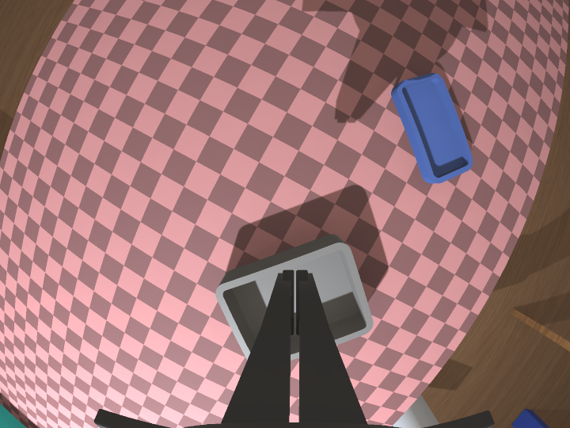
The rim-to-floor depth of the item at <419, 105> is 0.8 cm.
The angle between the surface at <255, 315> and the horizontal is 0 deg.
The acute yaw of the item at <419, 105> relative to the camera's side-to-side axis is 68 deg.
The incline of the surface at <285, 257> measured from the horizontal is 89 deg.
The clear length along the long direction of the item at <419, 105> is 7.5 cm.
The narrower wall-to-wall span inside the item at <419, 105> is 3.8 cm.
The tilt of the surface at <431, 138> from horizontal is 0 deg.
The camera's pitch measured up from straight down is 6 deg.
